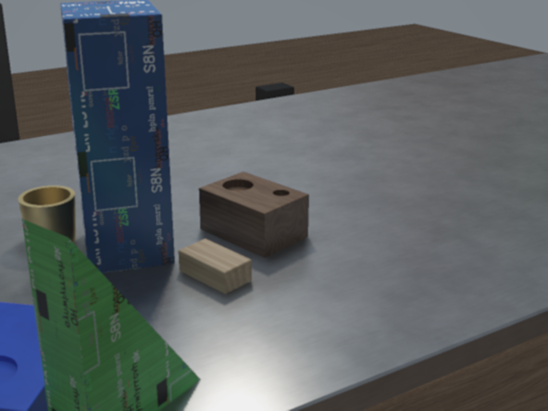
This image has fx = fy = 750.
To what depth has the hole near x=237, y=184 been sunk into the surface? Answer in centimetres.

1.0 cm

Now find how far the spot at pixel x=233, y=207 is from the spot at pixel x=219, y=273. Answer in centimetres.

10.5 cm

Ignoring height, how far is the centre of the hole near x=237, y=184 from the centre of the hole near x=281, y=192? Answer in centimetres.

5.3 cm

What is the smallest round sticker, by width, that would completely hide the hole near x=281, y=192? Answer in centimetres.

1.9 cm

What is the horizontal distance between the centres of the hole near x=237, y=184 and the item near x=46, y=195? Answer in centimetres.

20.8 cm

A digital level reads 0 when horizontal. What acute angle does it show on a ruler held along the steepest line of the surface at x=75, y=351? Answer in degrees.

90°

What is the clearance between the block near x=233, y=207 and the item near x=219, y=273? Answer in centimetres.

4.4 cm

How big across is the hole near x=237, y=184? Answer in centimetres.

3.5 cm

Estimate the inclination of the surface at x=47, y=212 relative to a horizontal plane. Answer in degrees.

87°

